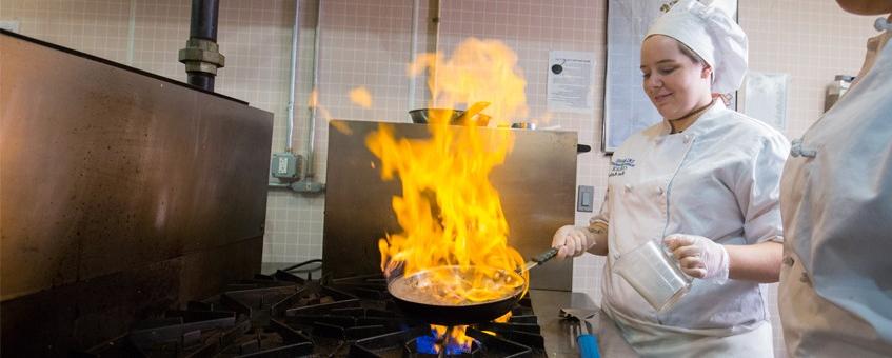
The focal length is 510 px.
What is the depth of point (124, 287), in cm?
127.9
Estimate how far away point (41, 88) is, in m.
1.048
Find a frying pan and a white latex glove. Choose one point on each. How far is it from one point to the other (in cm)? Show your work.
Frying pan: pixel (459, 311), depth: about 114.7 cm
White latex glove: pixel (699, 256), depth: about 114.2 cm
Offset across the image: about 55.0 cm
Depth offset = 114.7 - 114.2 = 0.5 cm
Distance = sqrt(offset across the image^2 + depth offset^2) = sqrt(55.0^2 + 0.5^2) = 55.0 cm
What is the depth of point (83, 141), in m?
1.144
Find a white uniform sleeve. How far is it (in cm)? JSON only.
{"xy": [762, 192], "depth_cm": 129.0}
